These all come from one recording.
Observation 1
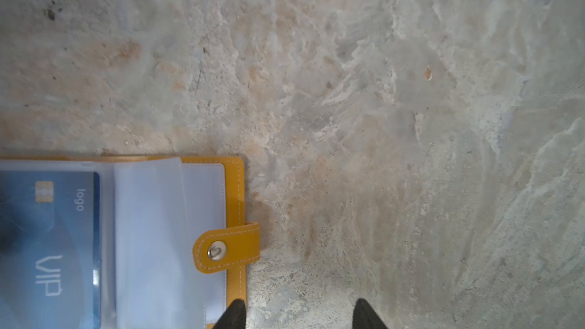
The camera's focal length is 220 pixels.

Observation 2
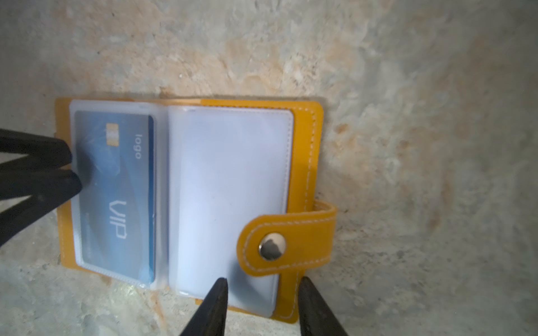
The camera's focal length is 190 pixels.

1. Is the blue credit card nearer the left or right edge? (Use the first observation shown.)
left
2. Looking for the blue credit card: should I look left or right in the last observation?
left
